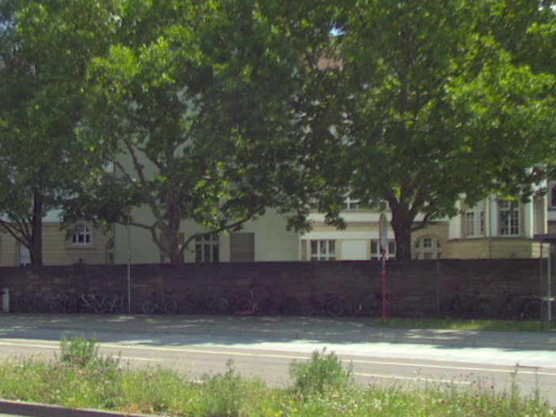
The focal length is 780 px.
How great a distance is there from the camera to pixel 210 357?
55.6ft

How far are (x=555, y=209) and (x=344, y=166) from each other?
39730 millimetres

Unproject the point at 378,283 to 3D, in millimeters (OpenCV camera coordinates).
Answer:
(3821, 2902, 31457)

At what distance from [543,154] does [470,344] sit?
6730 mm

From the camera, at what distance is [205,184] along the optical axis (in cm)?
3377

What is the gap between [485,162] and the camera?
24.8m

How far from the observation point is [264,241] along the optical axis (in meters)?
44.7

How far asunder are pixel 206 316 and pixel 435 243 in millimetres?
32182

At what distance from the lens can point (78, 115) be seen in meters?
28.3

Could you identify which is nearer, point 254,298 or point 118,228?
point 254,298

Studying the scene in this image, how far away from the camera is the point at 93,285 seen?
35246 millimetres

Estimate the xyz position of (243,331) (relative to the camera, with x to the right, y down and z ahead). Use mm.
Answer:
(-1101, 3772, 24738)

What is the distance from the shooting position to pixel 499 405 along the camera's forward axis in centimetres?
731

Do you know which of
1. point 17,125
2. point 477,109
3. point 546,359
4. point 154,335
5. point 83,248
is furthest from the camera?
point 83,248

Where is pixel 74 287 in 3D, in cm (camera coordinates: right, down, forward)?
(-951, 358, 3557)

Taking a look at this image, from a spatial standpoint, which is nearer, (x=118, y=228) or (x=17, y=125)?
(x=17, y=125)

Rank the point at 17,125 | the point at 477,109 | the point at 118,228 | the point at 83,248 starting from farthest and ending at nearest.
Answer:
the point at 83,248, the point at 118,228, the point at 17,125, the point at 477,109

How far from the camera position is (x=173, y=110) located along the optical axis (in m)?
27.0

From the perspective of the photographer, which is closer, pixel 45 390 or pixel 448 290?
pixel 45 390

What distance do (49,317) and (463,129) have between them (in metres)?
20.1

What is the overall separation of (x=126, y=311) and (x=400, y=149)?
14.6 metres

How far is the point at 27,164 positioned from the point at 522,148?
1763 centimetres

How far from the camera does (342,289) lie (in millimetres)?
31812
